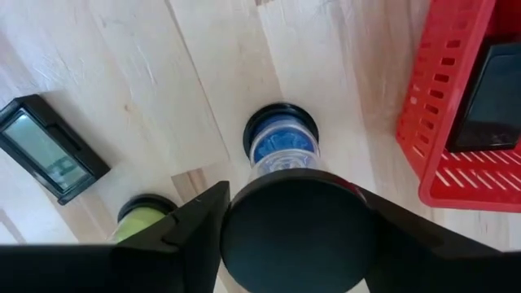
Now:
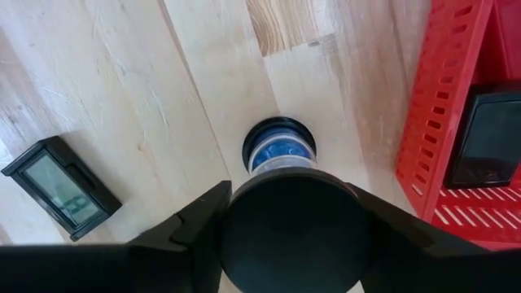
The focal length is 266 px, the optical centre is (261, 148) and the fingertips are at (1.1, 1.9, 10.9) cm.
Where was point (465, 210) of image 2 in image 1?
[467, 172]
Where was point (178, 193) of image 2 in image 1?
[170, 157]
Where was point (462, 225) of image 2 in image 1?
[464, 186]
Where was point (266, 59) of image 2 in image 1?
[260, 8]
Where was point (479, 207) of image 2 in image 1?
[481, 169]
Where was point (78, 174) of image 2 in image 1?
[61, 135]
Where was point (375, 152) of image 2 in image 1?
[376, 114]
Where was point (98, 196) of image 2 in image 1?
[84, 159]
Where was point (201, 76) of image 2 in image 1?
[190, 31]
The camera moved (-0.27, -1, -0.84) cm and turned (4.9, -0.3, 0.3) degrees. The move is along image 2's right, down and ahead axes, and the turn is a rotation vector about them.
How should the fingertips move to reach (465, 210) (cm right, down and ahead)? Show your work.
Match in image 1: (467, 172)
Lens distortion: small
Corrected for the turn = (467, 172) rotated by (-4.9, 0.3, -0.3) degrees = (472, 194)
Parallax in y = 194 - 210 = -16 px
Pixels from centre = 194 - 148 = 46 px
Depth = (focal length × move down - pixels from centre × move ahead) / parallax = (266 × (-1) - 46 × (-0.84)) / (-16) = (-266 - (-38.64)) / (-16) = -227.36 / (-16) = 14.2 cm
Right of the camera = (x - centre x) × depth / focal length = (465 - 261) × 14.2 / 266 = 10.9 cm
Down from the camera = (y - centre y) × depth / focal length = (210 - 148) × 14.2 / 266 = 3.3 cm
From the fingertips = (right, down, depth) - fingertips = (10.9, 3.3, 14.2) - (1.1, 1.9, 10.9) = (9.8, 1.4, 3.3) cm
Would closing now pinch that exact spot? no
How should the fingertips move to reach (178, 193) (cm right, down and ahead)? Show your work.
Match in image 1: (170, 157)
Lens distortion: small
Corrected for the turn = (170, 157) rotated by (-4.9, 0.3, -0.3) degrees = (171, 180)
Parallax in y = 180 - 193 = -13 px
Pixels from centre = 180 - 148 = 32 px
Depth = (focal length × move down - pixels from centre × move ahead) / parallax = (266 × (-1) - 32 × (-0.84)) / (-13) = (-266 - (-26.88)) / (-13) = -239.12 / (-13) = 18.4 cm
Right of the camera = (x - centre x) × depth / focal length = (178 - 261) × 18.4 / 266 = -5.7 cm
Down from the camera = (y - centre y) × depth / focal length = (193 - 148) × 18.4 / 266 = 3.1 cm
From the fingertips = (right, down, depth) - fingertips = (-5.7, 3.1, 18.4) - (1.1, 1.9, 10.9) = (-6.8, 1.2, 7.5) cm
Would closing now pinch that exact spot? no
